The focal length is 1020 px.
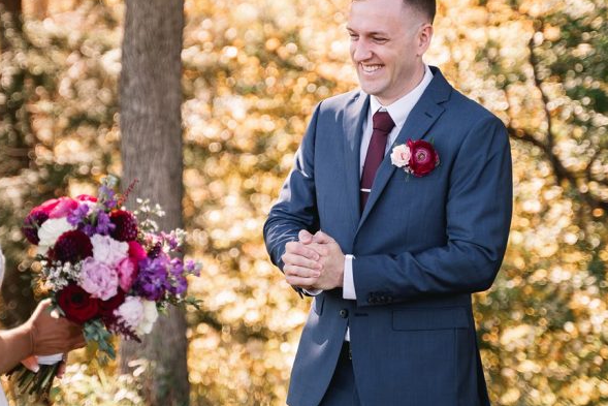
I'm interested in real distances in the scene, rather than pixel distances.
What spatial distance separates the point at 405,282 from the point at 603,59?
145 inches

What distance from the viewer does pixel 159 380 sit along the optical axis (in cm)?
607

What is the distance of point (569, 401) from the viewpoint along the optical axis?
7.27 m

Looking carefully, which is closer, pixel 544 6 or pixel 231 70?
pixel 544 6

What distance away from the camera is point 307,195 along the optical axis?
11.4 ft

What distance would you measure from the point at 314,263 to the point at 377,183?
0.32m

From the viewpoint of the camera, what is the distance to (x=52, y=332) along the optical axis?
9.56 ft

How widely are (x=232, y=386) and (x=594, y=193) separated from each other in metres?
5.06

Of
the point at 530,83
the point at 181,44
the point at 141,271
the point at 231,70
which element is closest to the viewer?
the point at 141,271

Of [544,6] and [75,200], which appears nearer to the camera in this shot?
[75,200]

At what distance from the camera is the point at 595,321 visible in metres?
7.05

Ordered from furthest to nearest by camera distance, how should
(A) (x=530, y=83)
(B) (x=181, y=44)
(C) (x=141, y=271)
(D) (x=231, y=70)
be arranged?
(D) (x=231, y=70), (A) (x=530, y=83), (B) (x=181, y=44), (C) (x=141, y=271)

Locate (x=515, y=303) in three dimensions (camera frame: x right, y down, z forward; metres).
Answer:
(1.56, 0.74, 7.68)

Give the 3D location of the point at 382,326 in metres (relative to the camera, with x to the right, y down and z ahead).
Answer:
(0.23, 0.37, 3.10)

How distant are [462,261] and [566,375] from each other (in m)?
5.03

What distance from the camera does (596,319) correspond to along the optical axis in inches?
277

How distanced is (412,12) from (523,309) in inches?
194

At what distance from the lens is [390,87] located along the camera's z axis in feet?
10.5

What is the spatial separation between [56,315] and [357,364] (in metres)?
0.91

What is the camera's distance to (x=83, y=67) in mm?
10403

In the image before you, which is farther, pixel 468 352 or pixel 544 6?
pixel 544 6

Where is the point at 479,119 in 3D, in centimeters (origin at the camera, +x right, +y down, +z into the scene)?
(53, -25, 309)

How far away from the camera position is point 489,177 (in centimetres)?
302
